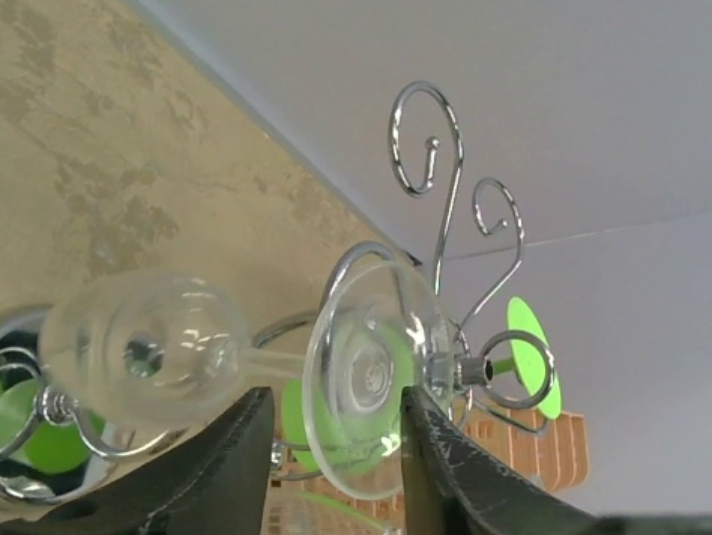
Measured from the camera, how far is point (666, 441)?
76.3 centimetres

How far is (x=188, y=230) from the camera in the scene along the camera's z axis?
0.58 m

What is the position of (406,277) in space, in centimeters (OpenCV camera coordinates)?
(1.6, 0.3, 18.0)

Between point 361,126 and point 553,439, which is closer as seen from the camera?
point 553,439

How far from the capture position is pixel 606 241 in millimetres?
920

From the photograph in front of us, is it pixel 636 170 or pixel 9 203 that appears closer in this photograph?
pixel 9 203

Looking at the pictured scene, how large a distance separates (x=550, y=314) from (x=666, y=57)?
0.43 meters

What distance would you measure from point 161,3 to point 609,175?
59.3 cm

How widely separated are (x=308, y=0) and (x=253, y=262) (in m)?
0.28

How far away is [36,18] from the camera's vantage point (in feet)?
1.58

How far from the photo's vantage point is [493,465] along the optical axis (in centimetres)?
9.2

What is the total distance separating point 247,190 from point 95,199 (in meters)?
0.20

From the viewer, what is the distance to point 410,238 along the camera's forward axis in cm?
99.6

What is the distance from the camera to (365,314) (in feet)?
0.54

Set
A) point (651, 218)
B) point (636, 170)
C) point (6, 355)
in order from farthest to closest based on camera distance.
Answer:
point (651, 218), point (636, 170), point (6, 355)

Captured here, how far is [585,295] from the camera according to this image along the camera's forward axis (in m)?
0.90

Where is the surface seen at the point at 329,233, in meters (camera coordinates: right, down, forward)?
(-0.036, -0.046, 0.809)

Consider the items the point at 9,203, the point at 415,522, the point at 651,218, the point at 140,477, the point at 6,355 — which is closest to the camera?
the point at 140,477

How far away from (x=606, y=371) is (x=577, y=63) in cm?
44.6

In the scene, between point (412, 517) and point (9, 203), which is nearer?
point (412, 517)

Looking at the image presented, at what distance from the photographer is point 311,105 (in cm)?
72.4

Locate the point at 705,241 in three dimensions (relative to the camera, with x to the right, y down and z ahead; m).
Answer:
(0.512, -0.039, 0.841)

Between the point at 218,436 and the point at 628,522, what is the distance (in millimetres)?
85
